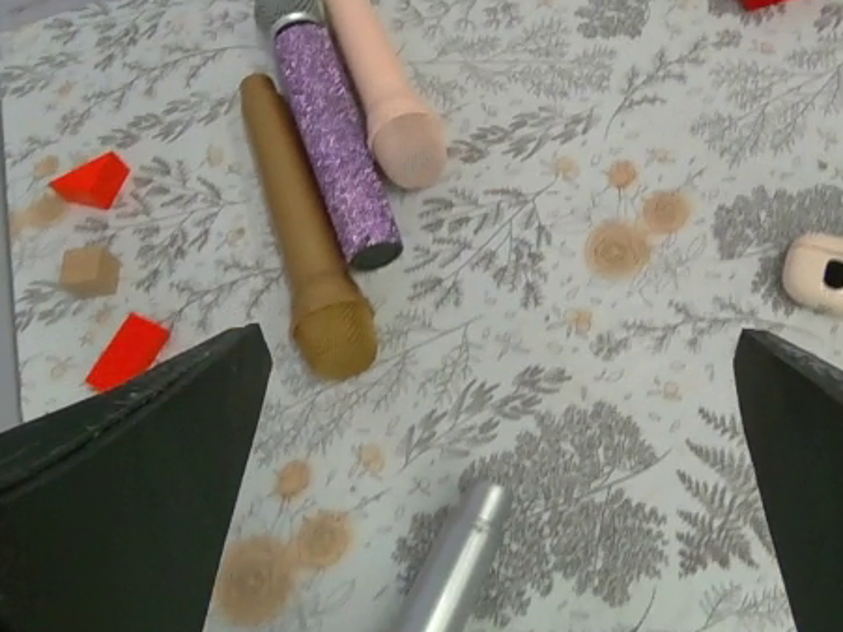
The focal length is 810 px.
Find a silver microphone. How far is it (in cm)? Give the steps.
Pixel: (451, 584)
Edges: (417, 579), (472, 607)
Size in the image = √((472 − 417)² + (607 − 579)²) = 62 px
Real size ≈ 3.0 cm
Distance = focal length × real size / size in the image = 810 × 3.0 / 62 = 39.2 cm
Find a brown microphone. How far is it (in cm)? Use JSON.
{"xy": [307, 238], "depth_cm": 48.6}
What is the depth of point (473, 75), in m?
0.575
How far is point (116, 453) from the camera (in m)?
0.093
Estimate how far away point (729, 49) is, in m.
0.564
